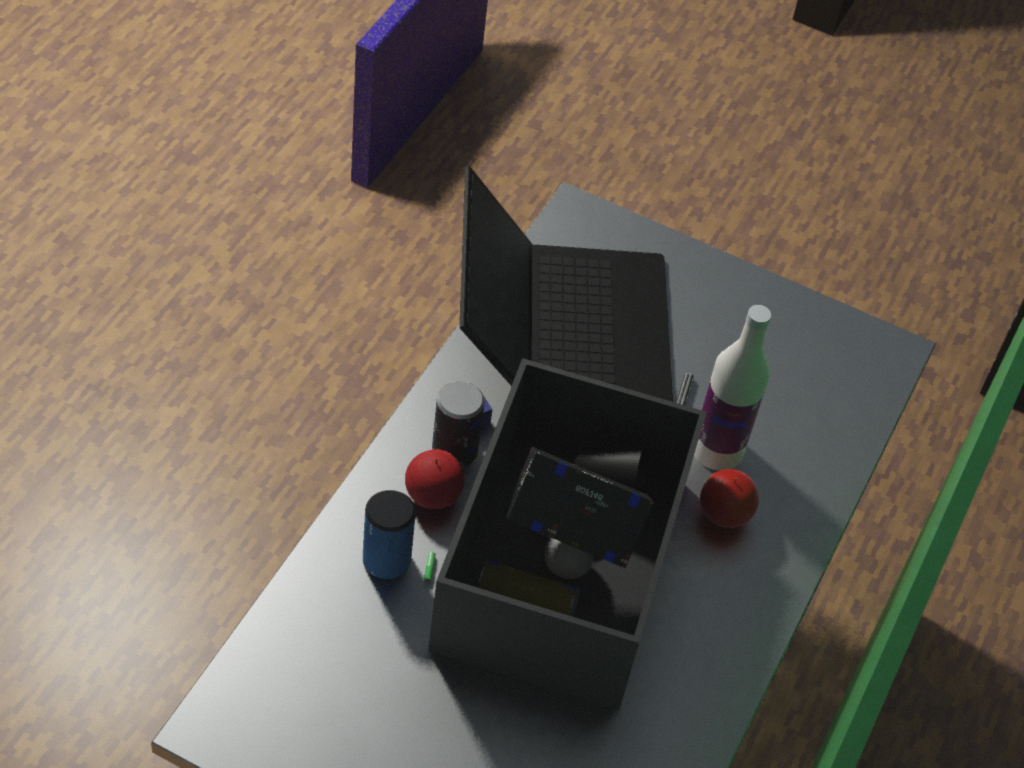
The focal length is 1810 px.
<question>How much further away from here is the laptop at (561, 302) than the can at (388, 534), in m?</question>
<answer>approximately 0.41 meters</answer>
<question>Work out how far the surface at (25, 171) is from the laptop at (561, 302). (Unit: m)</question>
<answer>approximately 1.50 meters</answer>
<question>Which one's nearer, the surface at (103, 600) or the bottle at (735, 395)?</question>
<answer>the bottle at (735, 395)</answer>
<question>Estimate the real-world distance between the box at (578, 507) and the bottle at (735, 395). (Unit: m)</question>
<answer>approximately 0.29 meters</answer>
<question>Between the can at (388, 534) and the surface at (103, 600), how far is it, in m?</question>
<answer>approximately 0.98 meters</answer>
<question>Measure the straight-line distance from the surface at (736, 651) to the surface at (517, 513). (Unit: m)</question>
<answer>approximately 0.35 meters</answer>
